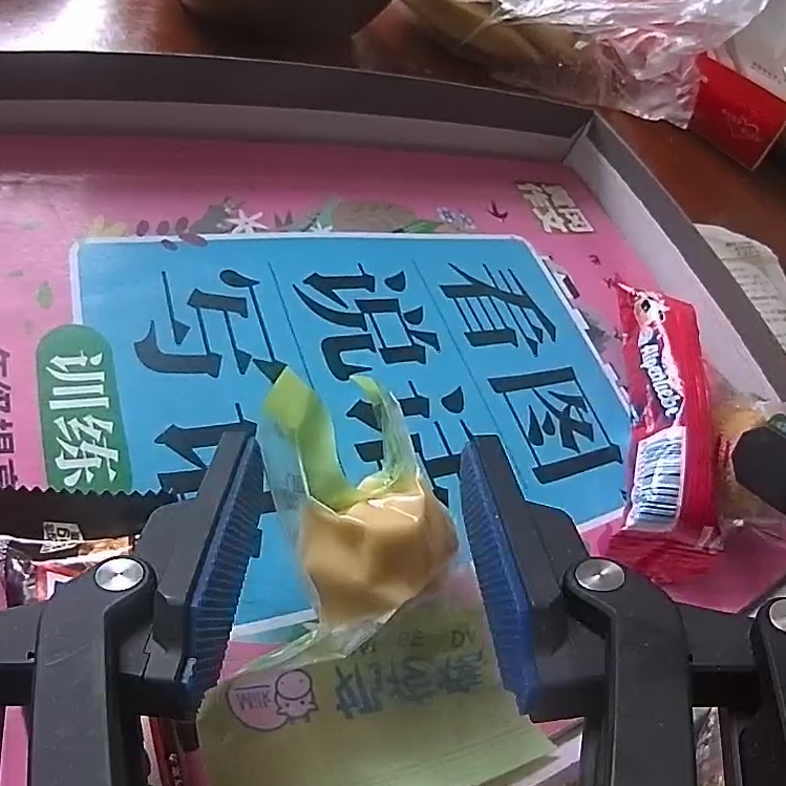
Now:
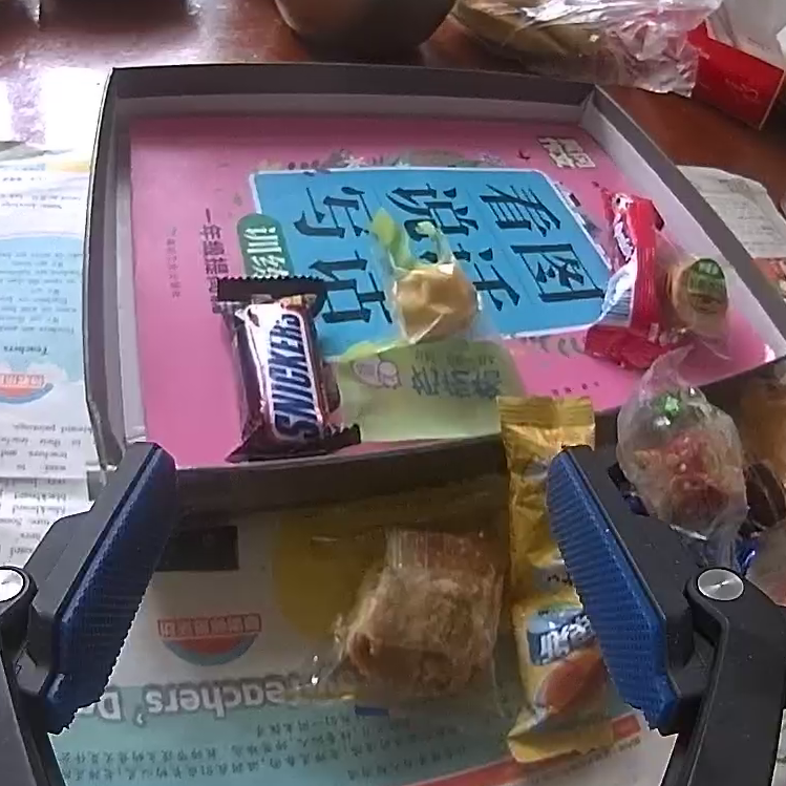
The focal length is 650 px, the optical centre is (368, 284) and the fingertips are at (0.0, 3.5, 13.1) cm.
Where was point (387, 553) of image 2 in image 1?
out of view
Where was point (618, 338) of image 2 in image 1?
[654, 547]
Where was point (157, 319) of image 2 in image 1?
out of view
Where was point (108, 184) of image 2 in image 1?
out of view
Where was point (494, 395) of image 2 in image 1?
[472, 685]
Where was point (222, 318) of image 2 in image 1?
out of view
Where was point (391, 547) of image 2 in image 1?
out of view
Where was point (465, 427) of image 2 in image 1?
[431, 772]
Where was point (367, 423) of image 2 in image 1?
out of view
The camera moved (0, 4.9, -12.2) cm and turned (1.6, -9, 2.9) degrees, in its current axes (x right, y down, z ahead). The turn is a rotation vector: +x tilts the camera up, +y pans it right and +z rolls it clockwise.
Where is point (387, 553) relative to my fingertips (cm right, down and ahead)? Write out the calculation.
Match in image 1: out of view, so can't triangulate
Estimated depth: about 17.0 cm
Right of the camera: about 0.5 cm
Down from the camera: about 7.5 cm
From the fingertips = (right, down, depth) - fingertips = (0.5, 7.5, 17.0) - (0.0, 3.5, 13.1) = (0.5, 4.0, 3.9) cm
Would the fingertips close on that exact spot? no
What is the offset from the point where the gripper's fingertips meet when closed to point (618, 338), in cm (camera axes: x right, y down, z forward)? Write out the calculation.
Match in image 1: (654, 547)
Lens distortion: too large to triangulate
Estimated depth: about 26.2 cm
Right of the camera: about 10.7 cm
Down from the camera: about 2.3 cm
From the fingertips = (right, down, depth) - fingertips = (10.7, 2.3, 26.2) - (0.0, 3.5, 13.1) = (10.7, -1.2, 13.1) cm
Would the fingertips close on that exact spot? no
